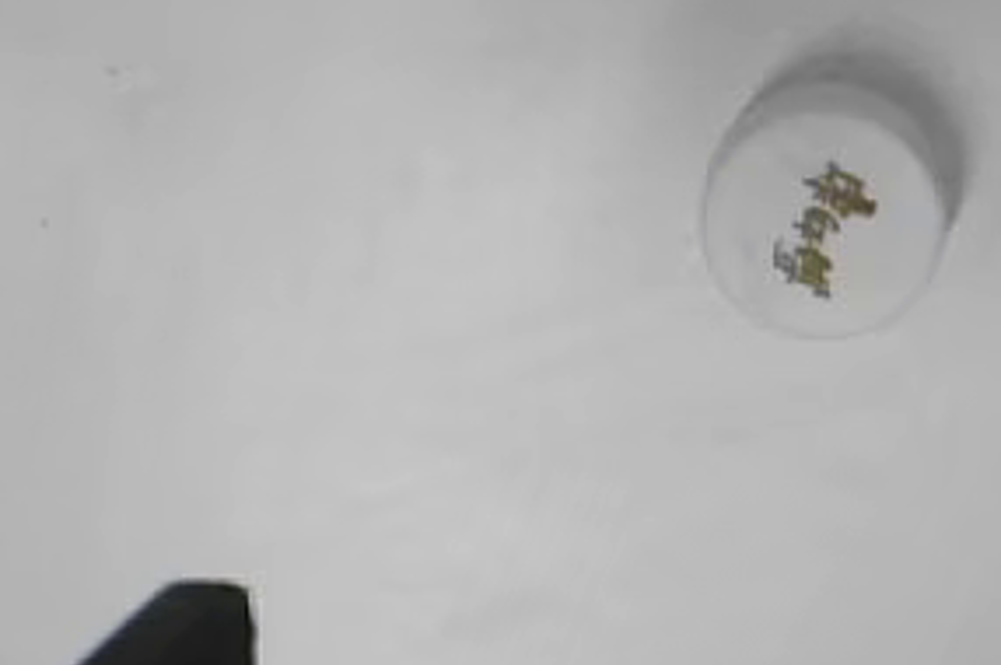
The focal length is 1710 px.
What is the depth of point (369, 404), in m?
0.208
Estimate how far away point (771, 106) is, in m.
0.183
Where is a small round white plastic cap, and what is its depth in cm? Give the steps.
Pixel: (824, 201)
Opposite edges: (796, 335), (857, 90)
Size in pixels = √((857 - 796)² + (335 - 90)²) = 252 px
True size ≈ 2.6 cm
Distance from the camera = focal length × true size / size in pixels = 1710 × 2.6 / 252 = 17.6 cm
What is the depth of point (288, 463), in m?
0.212
